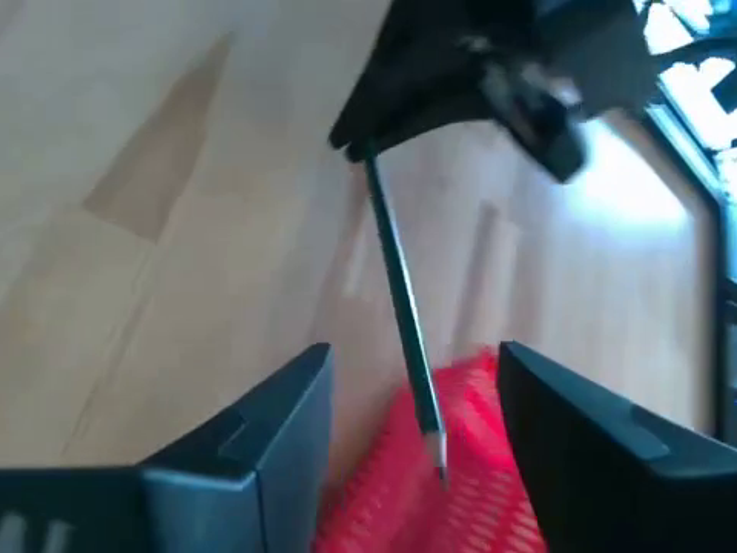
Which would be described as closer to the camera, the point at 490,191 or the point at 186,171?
the point at 186,171

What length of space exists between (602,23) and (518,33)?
33 millimetres

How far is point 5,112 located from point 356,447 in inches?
8.28

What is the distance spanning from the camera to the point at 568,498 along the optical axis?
0.074 meters

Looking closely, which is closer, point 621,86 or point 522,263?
point 621,86

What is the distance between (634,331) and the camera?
46.1cm

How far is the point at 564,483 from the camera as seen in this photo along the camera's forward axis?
7.5cm

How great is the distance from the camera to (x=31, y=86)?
19.1cm

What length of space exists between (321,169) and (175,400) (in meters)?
0.137

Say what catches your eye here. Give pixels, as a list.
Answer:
- pencil (401, 321)

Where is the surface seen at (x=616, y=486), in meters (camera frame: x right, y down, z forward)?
(0.031, 0.026, 0.062)

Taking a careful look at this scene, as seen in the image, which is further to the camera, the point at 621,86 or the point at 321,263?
the point at 321,263

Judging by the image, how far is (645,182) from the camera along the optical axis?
0.521 metres

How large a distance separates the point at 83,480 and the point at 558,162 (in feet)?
0.846

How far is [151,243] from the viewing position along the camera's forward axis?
0.686 feet

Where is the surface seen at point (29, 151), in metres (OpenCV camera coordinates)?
(-0.127, -0.047, 0.187)

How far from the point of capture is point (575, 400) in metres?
0.075

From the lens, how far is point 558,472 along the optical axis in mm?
77
